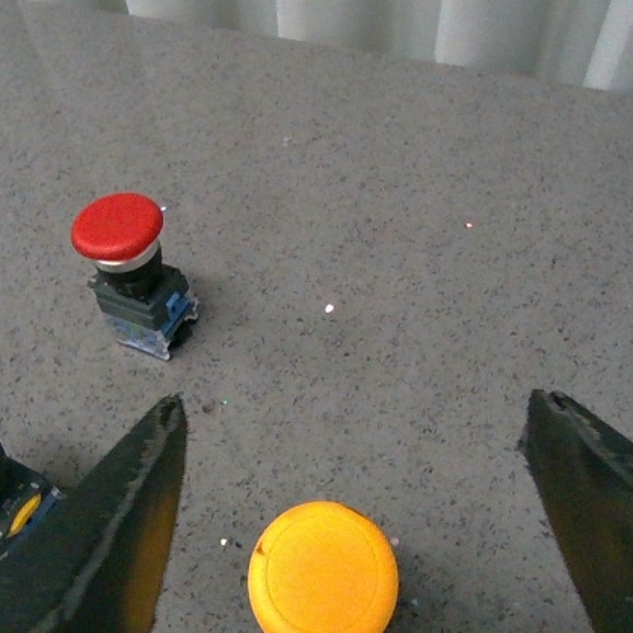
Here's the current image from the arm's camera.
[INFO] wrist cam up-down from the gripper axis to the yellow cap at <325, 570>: Down by 7 centimeters.
